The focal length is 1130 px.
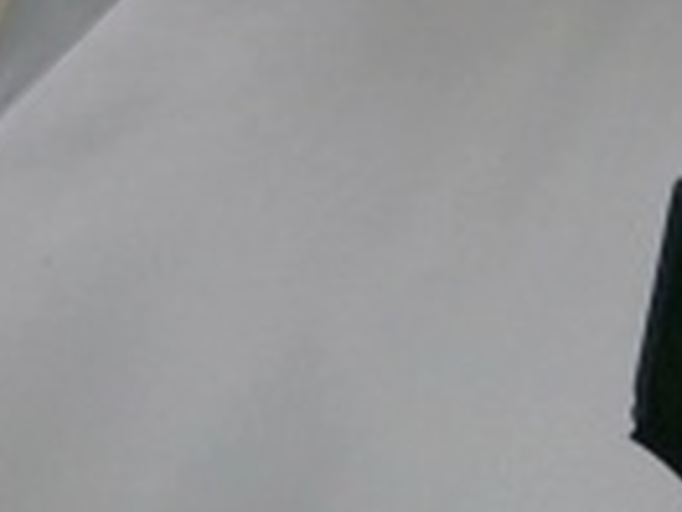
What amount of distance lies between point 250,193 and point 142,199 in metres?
0.027

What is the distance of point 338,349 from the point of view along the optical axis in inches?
9.91

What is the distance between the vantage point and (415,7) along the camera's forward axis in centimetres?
33.9

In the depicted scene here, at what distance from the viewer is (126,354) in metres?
0.234

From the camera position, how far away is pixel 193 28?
305mm

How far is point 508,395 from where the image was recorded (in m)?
0.258

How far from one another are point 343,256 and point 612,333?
6.3 cm

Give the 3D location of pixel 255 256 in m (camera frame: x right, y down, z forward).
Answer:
(-0.020, 0.000, 0.261)

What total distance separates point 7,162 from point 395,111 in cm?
10.6

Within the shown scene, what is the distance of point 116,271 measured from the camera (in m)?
0.246

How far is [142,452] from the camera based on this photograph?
221mm

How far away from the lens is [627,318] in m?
0.284

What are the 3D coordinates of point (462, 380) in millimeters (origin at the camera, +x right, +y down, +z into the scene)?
(24, 26, 257)

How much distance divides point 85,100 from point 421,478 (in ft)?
0.394

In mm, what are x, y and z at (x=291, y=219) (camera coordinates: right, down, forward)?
(-13, -9, 271)

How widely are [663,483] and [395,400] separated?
0.186 feet

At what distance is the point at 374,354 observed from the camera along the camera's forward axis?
254 mm
